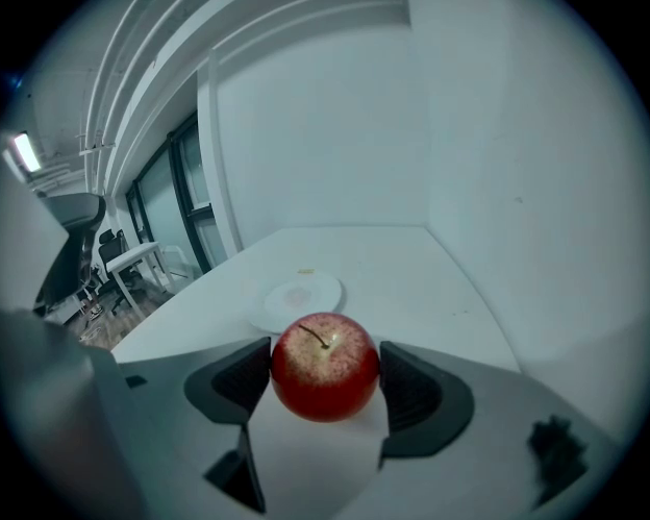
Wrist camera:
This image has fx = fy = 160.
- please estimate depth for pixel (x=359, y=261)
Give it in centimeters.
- Roughly 35.0 centimeters from the viewpoint.
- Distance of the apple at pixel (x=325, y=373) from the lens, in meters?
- The depth is 0.064 meters.
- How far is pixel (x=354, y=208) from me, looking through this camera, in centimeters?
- Roughly 57.9 centimeters from the viewpoint.
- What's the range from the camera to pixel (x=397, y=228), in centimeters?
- It's roughly 52.9 centimeters from the lens.
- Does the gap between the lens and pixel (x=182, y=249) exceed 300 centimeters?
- No.
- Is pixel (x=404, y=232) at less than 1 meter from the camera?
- Yes.
